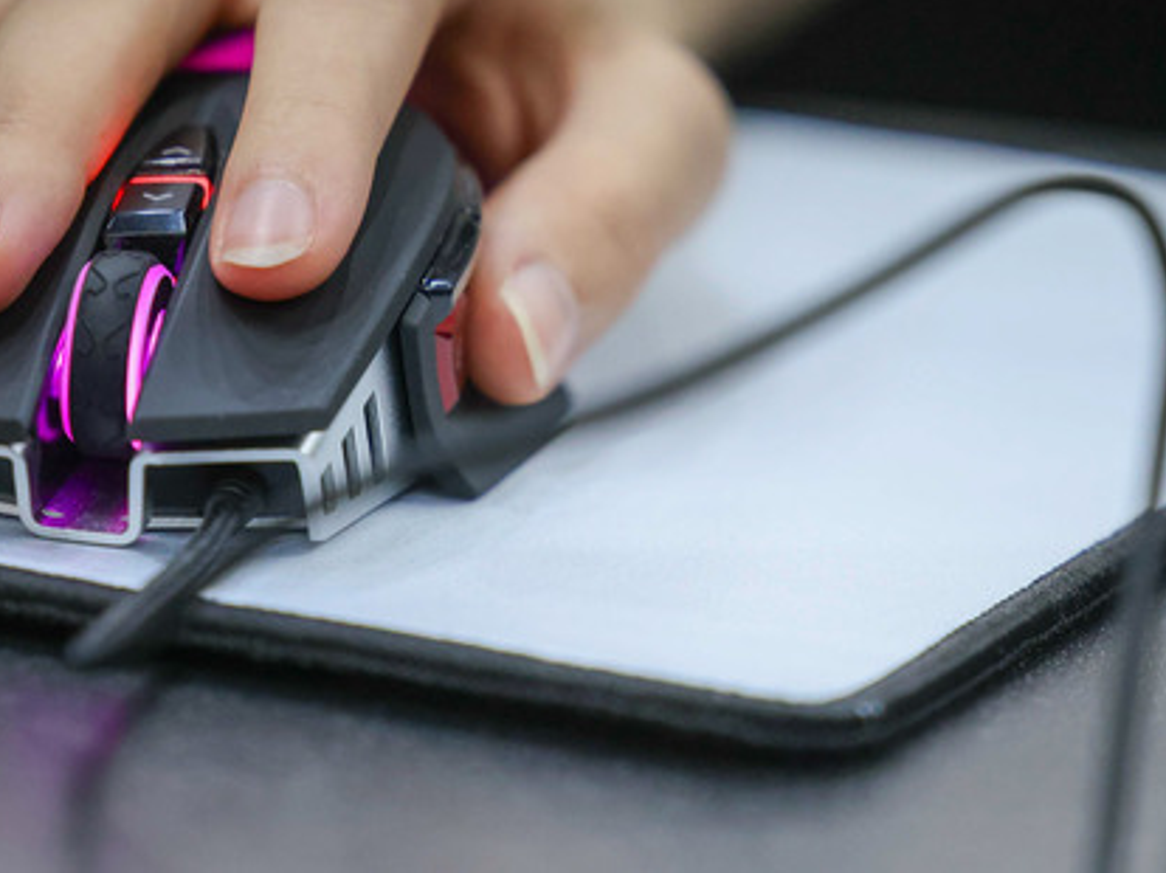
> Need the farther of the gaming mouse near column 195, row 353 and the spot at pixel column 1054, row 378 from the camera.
The spot at pixel column 1054, row 378
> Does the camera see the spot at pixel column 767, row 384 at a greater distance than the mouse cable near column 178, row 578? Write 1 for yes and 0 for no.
1
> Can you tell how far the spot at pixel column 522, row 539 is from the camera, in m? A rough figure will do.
Around 0.35 metres
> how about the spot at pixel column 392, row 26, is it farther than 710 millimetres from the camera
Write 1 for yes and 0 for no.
0
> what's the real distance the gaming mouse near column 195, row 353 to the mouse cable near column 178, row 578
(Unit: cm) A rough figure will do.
Around 3 centimetres
